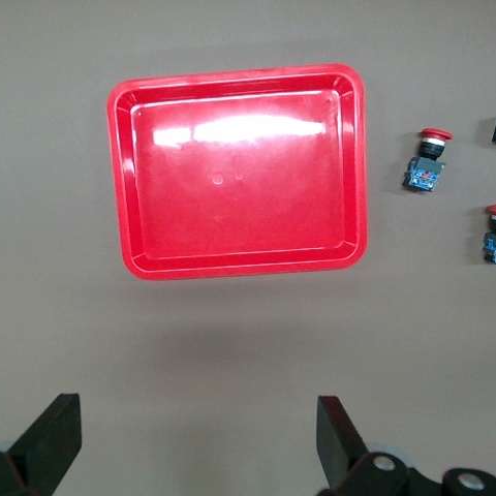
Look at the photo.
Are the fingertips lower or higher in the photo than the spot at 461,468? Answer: Higher
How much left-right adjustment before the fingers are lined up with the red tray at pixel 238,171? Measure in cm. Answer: Right 2.7 centimeters
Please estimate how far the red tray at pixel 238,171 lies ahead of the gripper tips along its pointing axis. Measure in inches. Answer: ~15.8 inches
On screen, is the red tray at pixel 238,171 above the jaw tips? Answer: Yes
